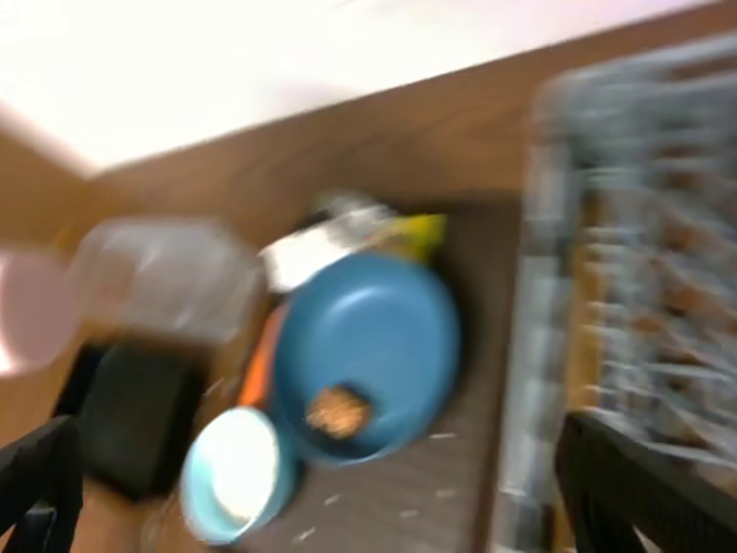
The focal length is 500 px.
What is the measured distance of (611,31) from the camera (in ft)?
1.736

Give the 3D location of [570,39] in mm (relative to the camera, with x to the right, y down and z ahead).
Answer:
(215, -254, 550)

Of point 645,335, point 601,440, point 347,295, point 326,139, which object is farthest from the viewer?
point 326,139

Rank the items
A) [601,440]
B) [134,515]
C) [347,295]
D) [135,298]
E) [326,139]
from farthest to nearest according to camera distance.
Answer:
[135,298] → [326,139] → [134,515] → [347,295] → [601,440]

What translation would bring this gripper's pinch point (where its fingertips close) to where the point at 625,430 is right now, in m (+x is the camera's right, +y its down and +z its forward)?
(0.189, 0.075, 0.273)

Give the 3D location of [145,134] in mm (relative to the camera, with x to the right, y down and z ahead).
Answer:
(-414, -263, 887)

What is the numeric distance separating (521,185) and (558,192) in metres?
0.115

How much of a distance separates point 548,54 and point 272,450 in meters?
0.510

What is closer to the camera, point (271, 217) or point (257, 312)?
point (257, 312)

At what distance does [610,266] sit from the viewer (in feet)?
1.376

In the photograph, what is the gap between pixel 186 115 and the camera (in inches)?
31.92

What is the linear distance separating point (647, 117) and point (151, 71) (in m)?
0.654

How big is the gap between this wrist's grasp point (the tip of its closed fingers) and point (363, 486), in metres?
0.397

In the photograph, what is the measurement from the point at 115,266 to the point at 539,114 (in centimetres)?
65.1

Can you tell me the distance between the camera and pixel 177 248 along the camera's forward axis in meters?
0.702

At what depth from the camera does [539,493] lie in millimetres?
329

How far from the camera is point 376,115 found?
2.166 ft

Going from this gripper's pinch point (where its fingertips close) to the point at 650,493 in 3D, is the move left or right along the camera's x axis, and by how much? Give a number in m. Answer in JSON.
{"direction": "right", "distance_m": 0.047}

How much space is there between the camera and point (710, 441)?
34.5 centimetres

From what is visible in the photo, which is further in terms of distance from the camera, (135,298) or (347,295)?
(135,298)

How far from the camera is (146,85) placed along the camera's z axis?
751 millimetres

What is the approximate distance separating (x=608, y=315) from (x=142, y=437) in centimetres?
56.8

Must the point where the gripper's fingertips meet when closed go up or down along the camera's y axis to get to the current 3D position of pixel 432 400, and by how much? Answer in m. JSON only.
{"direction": "down", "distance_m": 0.067}

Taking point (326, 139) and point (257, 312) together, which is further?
point (326, 139)

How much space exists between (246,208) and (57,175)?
583 mm

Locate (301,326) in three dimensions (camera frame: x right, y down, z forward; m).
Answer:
(-0.073, 0.054, 0.537)

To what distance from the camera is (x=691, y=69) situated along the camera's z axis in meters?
0.390
